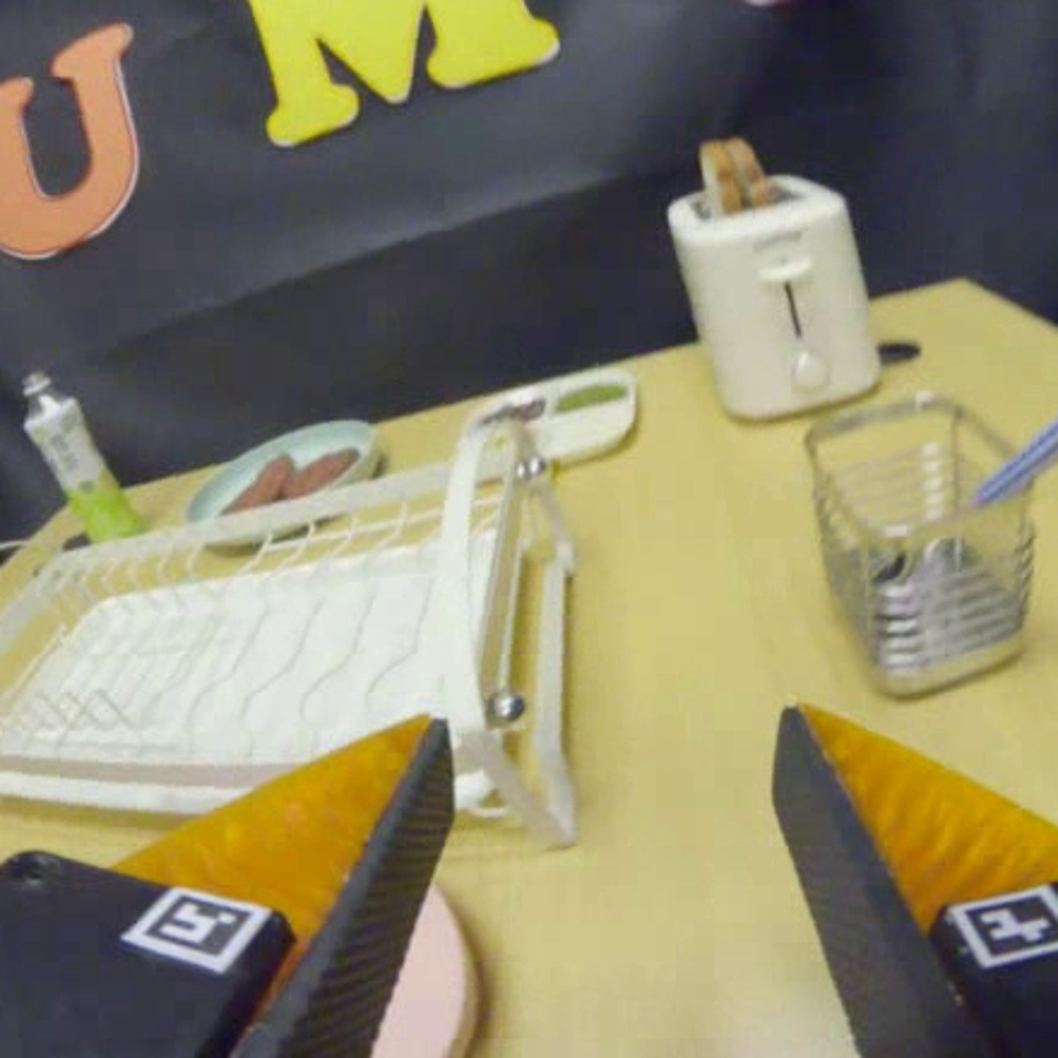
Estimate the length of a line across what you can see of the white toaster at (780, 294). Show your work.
Actual size ≈ 12.1 cm
Endpoints: (694, 314), (861, 277)
Size in pixels = √((861 − 694)² + (314 − 277)²) = 171 px
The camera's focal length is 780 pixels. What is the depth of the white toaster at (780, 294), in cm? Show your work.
Depth = focal length × actual size / size in pixels = 780 × 12.1 / 171 = 55.2 cm
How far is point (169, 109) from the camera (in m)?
0.70
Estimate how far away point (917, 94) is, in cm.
74.9
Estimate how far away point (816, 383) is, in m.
0.53
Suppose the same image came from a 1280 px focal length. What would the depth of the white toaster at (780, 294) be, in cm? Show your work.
Depth = focal length × actual size / size in pixels = 1280 × 12.1 / 171 = 90.6 cm
